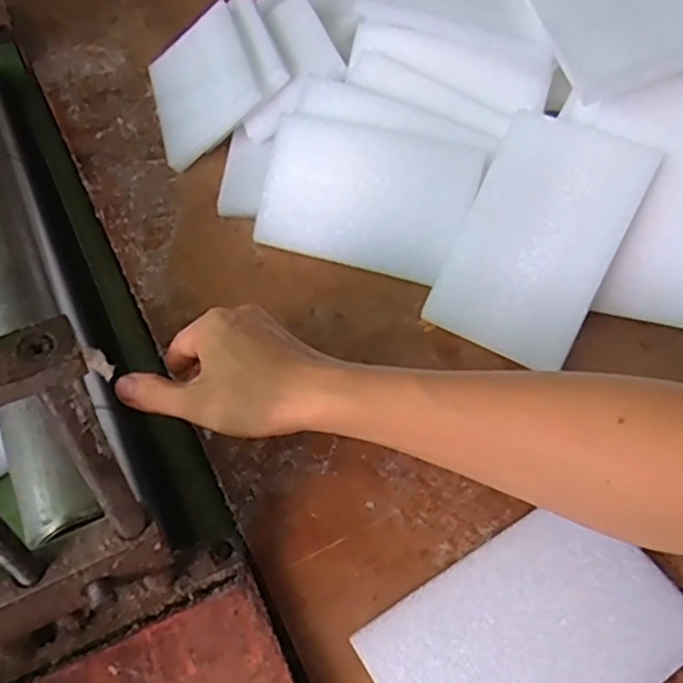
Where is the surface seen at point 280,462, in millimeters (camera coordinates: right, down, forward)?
(-41, 82, 458)

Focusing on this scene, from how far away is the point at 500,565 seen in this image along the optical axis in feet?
1.299

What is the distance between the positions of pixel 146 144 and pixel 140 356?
25.3cm

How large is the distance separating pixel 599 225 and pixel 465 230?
96 millimetres

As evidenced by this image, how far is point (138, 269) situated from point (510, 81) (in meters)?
0.341

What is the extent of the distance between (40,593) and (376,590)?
192 millimetres

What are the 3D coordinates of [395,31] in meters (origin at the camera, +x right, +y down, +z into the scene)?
(0.045, -0.257, 0.556)

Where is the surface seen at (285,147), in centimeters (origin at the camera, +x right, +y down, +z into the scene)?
(-4.7, -16.2, 56.3)

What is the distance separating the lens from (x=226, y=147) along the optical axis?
2.132 feet

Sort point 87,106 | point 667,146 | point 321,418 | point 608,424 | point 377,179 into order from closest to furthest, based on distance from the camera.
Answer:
point 608,424, point 321,418, point 667,146, point 377,179, point 87,106

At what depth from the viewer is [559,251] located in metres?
0.488

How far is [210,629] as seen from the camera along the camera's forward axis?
1.220 feet

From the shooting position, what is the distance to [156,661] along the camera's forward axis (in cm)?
36.2

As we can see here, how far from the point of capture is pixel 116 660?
0.361m

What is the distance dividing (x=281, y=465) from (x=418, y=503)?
95 millimetres

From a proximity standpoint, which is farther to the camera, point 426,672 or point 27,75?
point 27,75

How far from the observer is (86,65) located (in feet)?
2.473

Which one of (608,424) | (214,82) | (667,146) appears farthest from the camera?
(214,82)

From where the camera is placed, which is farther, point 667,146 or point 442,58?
point 442,58

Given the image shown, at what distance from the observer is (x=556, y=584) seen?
1.277 feet

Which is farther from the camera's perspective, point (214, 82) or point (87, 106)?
point (87, 106)

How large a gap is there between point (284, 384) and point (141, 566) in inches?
4.54

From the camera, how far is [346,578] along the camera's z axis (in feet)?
1.347
